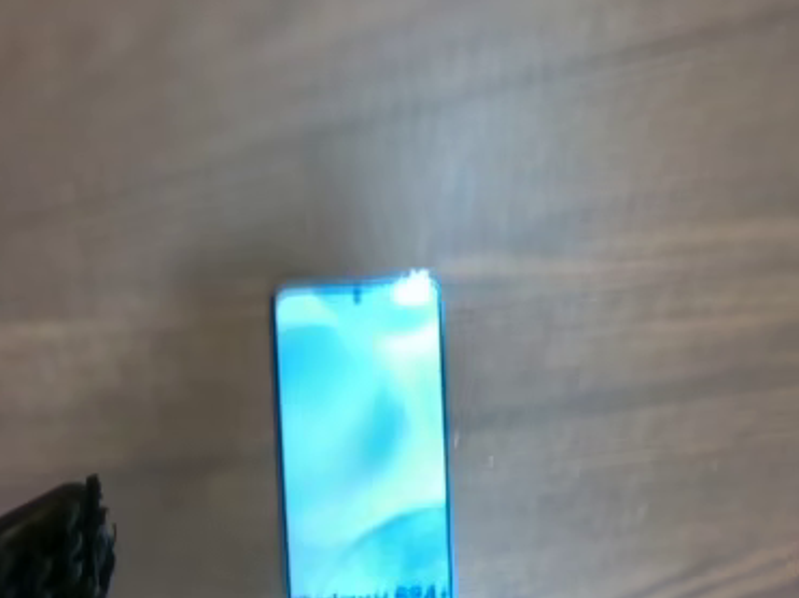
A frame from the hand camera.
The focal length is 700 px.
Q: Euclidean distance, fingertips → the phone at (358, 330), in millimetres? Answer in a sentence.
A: Distance from the claw tips to the phone at (358, 330) is estimated at 218 millimetres.
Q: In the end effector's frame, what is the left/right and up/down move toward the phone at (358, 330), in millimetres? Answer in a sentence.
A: In the end effector's frame, pointing the fingers straight at the phone at (358, 330) calls for a shift of 37 millimetres to the left and 85 millimetres down.
